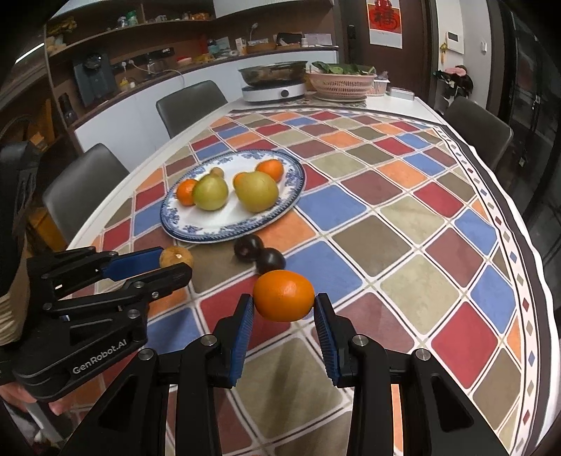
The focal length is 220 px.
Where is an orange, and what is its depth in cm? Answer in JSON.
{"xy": [283, 295], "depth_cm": 10.8}
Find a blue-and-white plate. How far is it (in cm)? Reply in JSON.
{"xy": [195, 225], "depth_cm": 25.6}
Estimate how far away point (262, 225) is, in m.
0.231
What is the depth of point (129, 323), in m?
0.074
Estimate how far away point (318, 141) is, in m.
0.387
